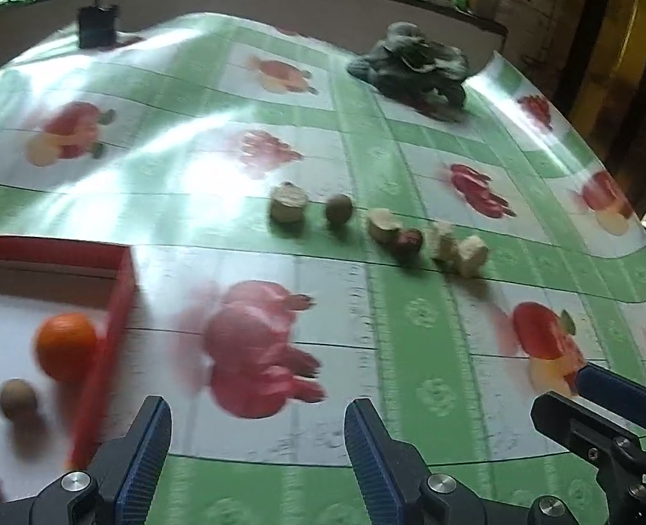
nearer of point (84, 353) and point (471, 117) - Point (84, 353)
lens-to-point (26, 376) distance - 6.1 inches
point (580, 185) z distance from camera - 16.8 inches
